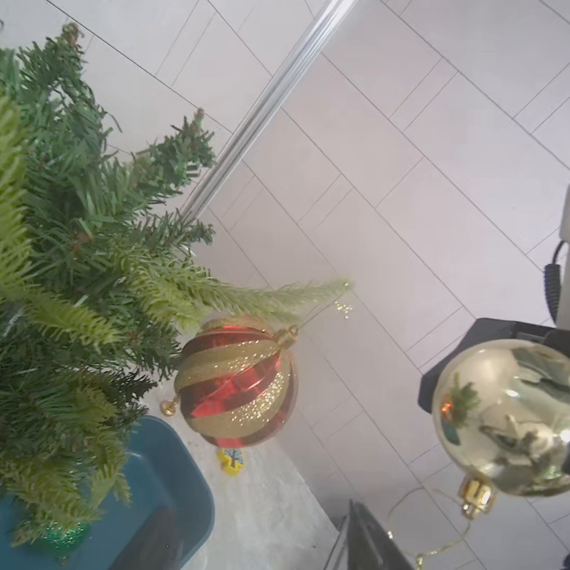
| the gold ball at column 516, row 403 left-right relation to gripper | right |
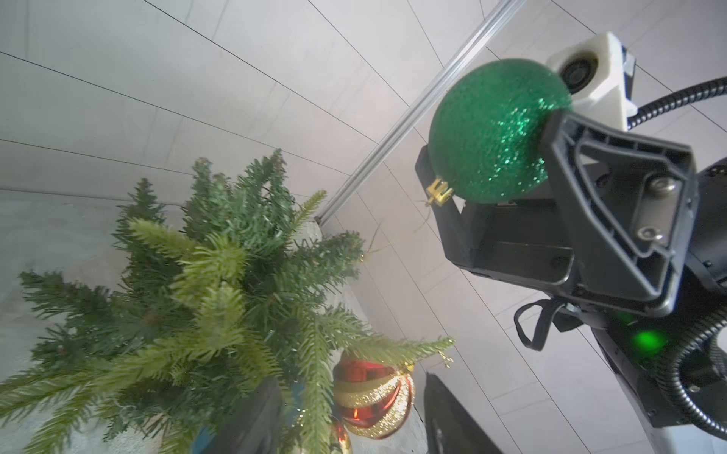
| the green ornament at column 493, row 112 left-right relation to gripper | right |
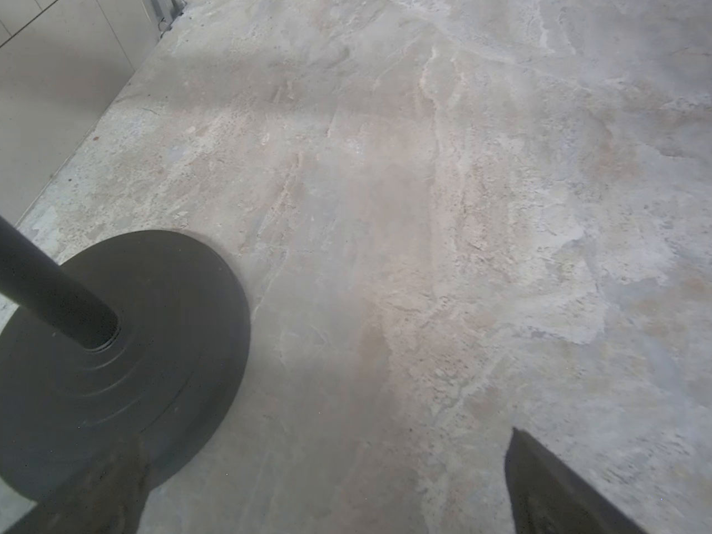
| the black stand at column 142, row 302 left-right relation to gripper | left |
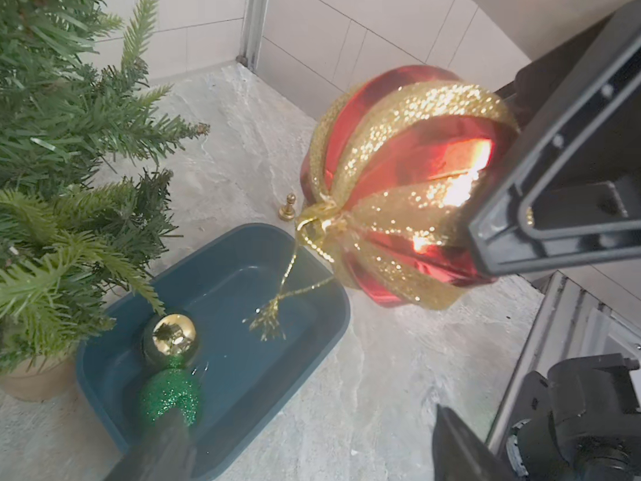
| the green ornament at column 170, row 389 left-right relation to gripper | left |
